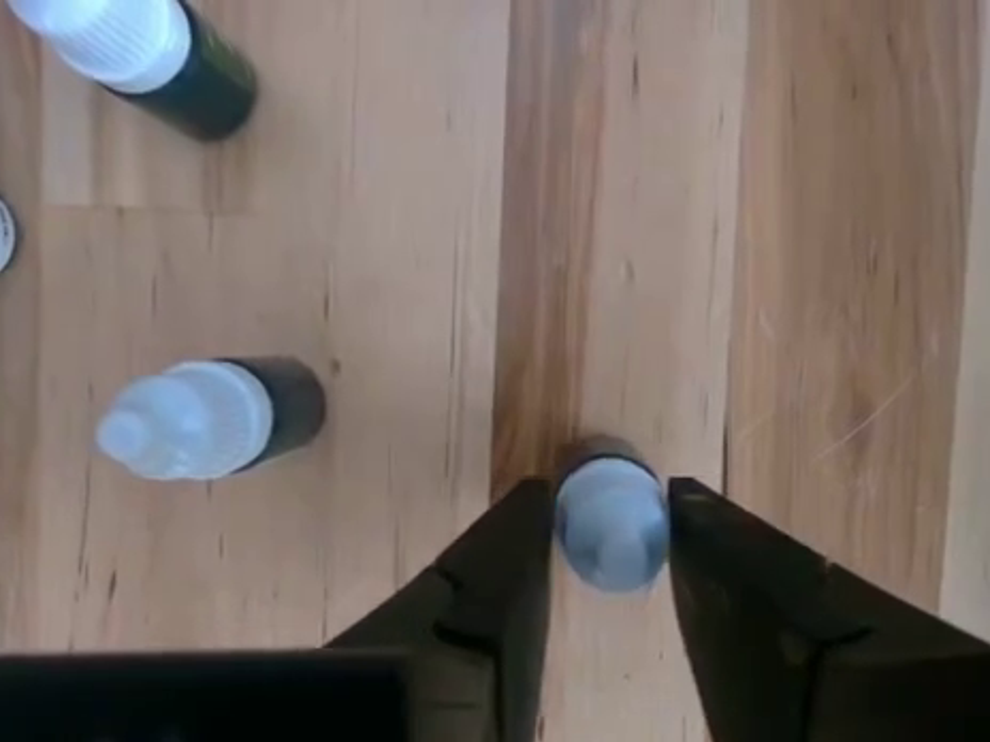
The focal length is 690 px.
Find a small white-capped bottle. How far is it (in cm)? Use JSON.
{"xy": [607, 523], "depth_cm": 9.5}
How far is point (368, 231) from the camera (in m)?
0.129
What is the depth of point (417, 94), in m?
0.128
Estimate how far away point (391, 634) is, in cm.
6.0
